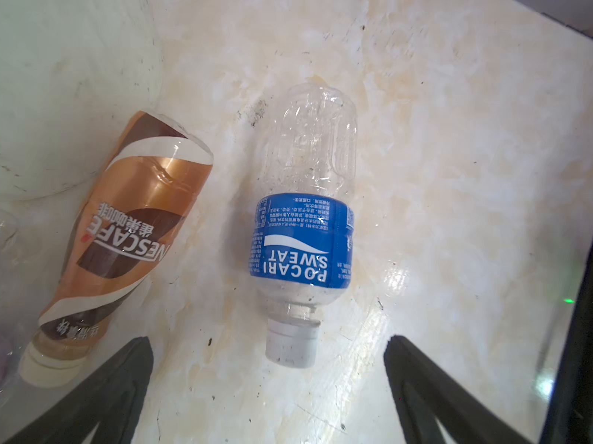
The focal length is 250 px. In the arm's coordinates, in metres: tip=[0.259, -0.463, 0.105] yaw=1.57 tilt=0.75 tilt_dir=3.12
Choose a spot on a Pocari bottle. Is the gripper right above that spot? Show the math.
Pocari bottle: pixel (307, 215)
Going straight down, the gripper lands at: (261, 323)
Error right in the image ≈ 0.024 m
Error up in the image ≈ 0.059 m
Image right, in the arm's axes = (cos(yaw), sin(yaw)) = (cos(1.57), sin(1.57)) = (0.001, 1.000)
Image up, in the arm's axes = (-sin(yaw), cos(yaw)) = (-1.000, 0.001)
Move = error right × image right + error up × image up = 0.024 × (0.001, 1.000) + 0.059 × (-1.000, 0.001) = (-0.059, 0.024) m
Goal = tip + move = (0.259, -0.463) + (-0.059, 0.024) = (0.200, -0.439) m
Distance to move = √((-0.059)² + 0.024²) = 0.064 m
Lined up (within 0.02 m)? 0.064 ≥ 0.02, so no
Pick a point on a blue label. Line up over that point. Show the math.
Blue label: pixel (300, 250)
Going straight down, the gripper lands at: (261, 323)
Error right in the image ≈ 0.019 m
Error up in the image ≈ 0.041 m
Image right, in the arm's axes = (cos(yaw), sin(yaw)) = (cos(1.57), sin(1.57)) = (0.001, 1.000)
Image up, in the arm's axes = (-sin(yaw), cos(yaw)) = (-1.000, 0.001)
Move = error right × image right + error up × image up = 0.019 × (0.001, 1.000) + 0.041 × (-1.000, 0.001) = (-0.041, 0.019) m
Goal = tip + move = (0.259, -0.463) + (-0.041, 0.019) = (0.218, -0.444) m
Distance to move = √((-0.041)² + 0.019²) = 0.045 m
Lined up to begin with (within 0.02 m)? 0.045 ≥ 0.02, so no
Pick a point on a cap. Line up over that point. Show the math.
Cap: pixel (291, 348)
Going straight down, the gripper lands at: (261, 323)
Error right in the image ≈ 0.016 m
Error up in the image ≈ -0.007 m
Image right, in the arm's axes = (cos(yaw), sin(yaw)) = (cos(1.57), sin(1.57)) = (0.001, 1.000)
Image up, in the arm's axes = (-sin(yaw), cos(yaw)) = (-1.000, 0.001)
Move = error right × image right + error up × image up = 0.016 × (0.001, 1.000) + (-0.007) × (-1.000, 0.001) = (0.007, 0.016) m
Goal = tip + move = (0.259, -0.463) + (0.007, 0.016) = (0.266, -0.447) m
Distance to move = √(0.007² + 0.016²) = 0.017 m
Lined up to begin with (within 0.02 m)? 0.017 < 0.02, so yes
